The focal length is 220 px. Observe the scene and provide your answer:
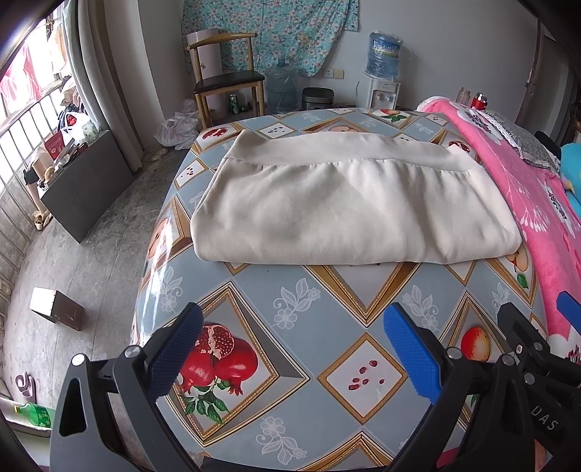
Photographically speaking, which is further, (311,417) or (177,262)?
(177,262)

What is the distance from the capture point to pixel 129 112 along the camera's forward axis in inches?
43.63

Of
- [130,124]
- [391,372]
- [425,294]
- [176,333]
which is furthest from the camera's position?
[130,124]

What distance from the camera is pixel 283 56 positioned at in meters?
1.332

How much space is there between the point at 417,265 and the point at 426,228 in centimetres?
4.9

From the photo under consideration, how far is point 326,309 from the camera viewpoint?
0.229 metres

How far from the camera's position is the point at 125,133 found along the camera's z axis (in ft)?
3.359

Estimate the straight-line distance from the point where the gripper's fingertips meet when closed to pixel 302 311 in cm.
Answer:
10.5

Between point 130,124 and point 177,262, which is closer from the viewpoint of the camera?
point 177,262

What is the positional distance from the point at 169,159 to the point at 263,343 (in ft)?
4.858

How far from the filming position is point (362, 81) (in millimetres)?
1453

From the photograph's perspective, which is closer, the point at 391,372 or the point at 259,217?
the point at 391,372

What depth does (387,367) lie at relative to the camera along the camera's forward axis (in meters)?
0.186

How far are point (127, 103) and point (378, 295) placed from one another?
1.869 m

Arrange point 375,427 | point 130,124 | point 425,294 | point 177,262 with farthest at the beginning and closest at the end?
point 130,124
point 177,262
point 425,294
point 375,427

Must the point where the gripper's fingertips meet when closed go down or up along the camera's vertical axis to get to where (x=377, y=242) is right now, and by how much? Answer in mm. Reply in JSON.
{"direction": "up", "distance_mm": 37}

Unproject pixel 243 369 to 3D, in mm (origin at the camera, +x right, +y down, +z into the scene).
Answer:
(-47, 123, 192)

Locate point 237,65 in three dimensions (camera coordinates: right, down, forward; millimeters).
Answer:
(-442, -1480, 1369)

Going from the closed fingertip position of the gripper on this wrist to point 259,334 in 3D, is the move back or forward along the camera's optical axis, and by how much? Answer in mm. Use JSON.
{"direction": "forward", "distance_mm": 85}

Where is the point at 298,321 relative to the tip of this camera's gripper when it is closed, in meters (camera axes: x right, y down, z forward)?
(0.008, 0.045, 0.092)

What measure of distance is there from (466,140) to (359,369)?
2.061 ft

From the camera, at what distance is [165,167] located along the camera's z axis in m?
1.219

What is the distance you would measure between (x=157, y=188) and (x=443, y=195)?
1.323m

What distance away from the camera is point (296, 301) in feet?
0.772

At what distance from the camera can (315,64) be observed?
1.371 metres

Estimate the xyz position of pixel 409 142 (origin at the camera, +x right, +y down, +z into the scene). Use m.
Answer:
(0.226, -0.194, 0.351)

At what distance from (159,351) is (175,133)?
1.625 m
